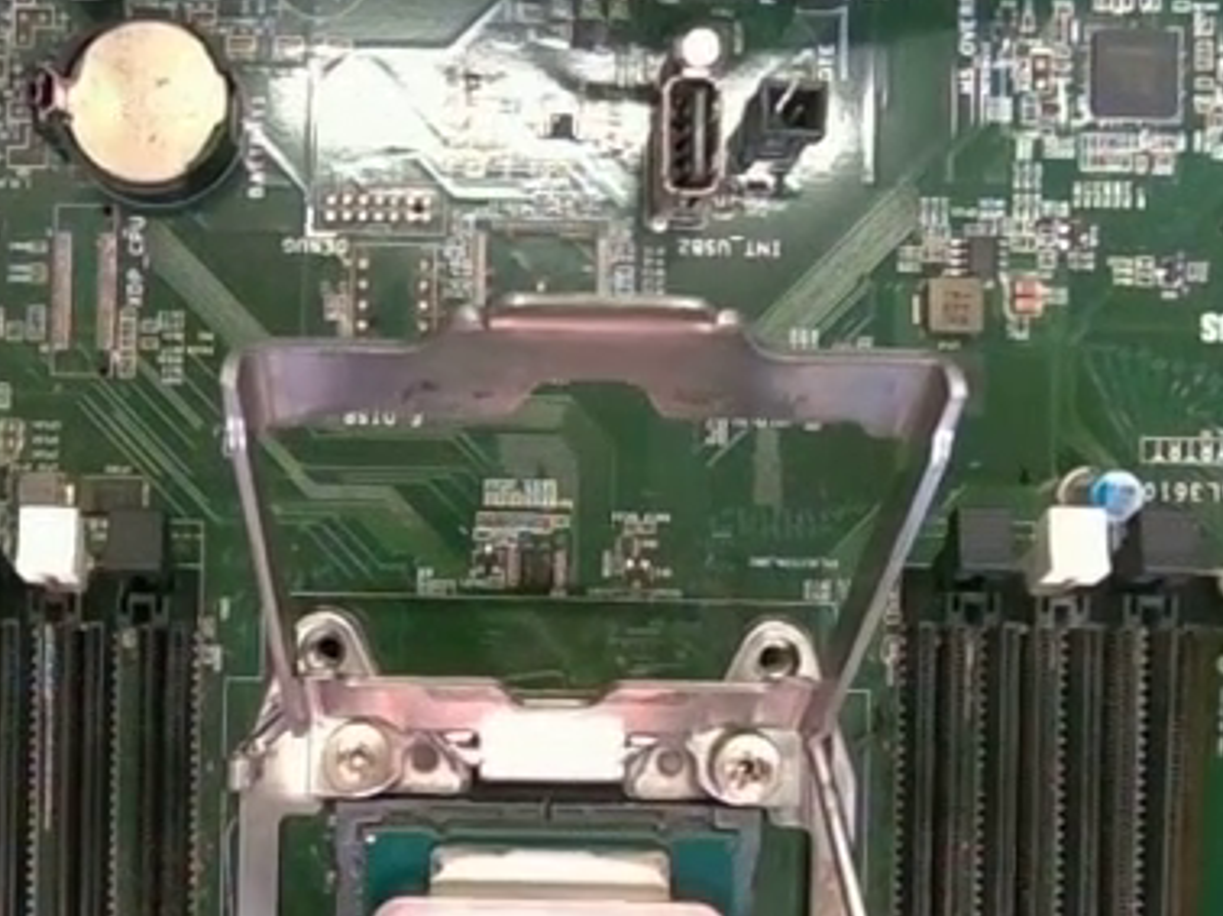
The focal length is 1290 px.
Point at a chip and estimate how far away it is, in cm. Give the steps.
Position in the image: (1137, 63)
Endpoints: (1088, 76), (1182, 76)
Apparent size = 1182 - 1088 = 94 px
Actual size ≈ 1.2 cm
Depth = focal length * actual size / apparent size = 1290 * 1.2 / 94 = 16.5 cm
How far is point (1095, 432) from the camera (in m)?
0.159
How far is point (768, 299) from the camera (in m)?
0.160
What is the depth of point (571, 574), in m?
0.159
